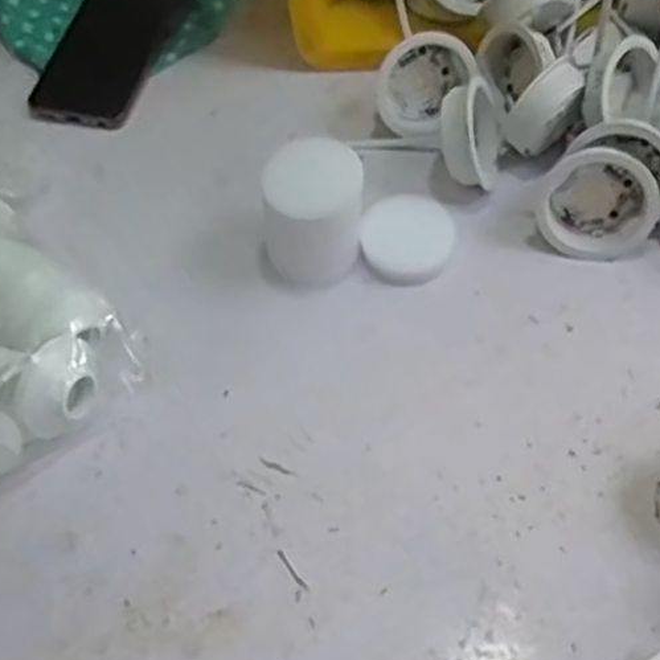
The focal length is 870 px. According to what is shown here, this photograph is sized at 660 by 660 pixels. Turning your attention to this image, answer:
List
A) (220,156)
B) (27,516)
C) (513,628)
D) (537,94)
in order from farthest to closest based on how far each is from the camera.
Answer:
(220,156) > (537,94) > (27,516) > (513,628)

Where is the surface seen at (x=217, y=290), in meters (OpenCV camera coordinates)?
(-0.070, -0.025, 0.546)

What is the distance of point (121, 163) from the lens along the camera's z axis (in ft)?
2.05

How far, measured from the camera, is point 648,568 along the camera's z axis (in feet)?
1.42

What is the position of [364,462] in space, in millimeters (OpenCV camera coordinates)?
(19, 73, 482)

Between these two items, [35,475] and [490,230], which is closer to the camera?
[35,475]

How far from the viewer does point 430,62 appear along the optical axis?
0.60 meters

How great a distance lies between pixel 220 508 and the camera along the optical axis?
47.4 cm

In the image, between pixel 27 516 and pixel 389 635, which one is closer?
pixel 389 635

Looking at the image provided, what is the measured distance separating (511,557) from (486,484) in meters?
0.04

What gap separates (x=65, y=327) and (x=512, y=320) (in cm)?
25.8

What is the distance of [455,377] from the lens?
1.661 feet

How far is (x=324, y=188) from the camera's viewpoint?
51.4 cm

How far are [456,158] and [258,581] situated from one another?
283 millimetres

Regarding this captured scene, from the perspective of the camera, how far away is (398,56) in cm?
59.7

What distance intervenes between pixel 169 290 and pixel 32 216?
12.0cm

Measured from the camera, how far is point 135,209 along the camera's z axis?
0.59 m

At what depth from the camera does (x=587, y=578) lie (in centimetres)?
43.2

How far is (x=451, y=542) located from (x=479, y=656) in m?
0.06

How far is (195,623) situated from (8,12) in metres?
0.50

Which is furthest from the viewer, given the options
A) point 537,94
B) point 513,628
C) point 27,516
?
point 537,94

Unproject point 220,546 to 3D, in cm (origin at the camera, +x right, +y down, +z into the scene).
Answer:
(-5.8, 11.5, 46.3)

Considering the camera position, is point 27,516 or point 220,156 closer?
point 27,516
